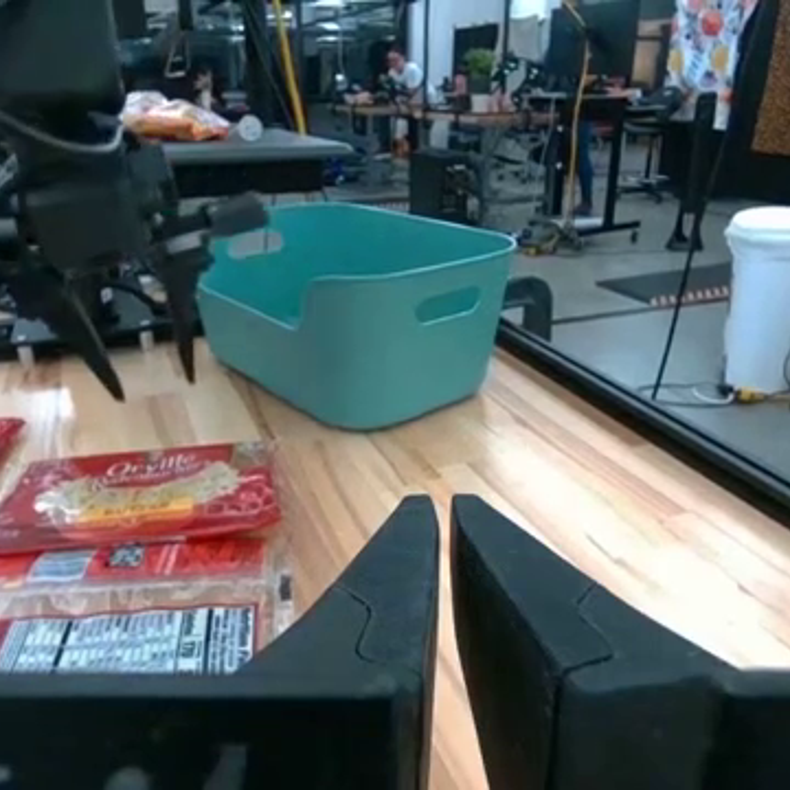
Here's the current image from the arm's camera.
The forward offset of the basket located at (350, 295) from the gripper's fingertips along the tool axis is 0.354m.
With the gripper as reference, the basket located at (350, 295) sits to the left.
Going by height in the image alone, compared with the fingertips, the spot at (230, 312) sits higher.
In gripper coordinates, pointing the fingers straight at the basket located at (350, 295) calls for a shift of 0.032m to the left and 0.044m down.
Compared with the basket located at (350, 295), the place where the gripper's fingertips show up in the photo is lower.
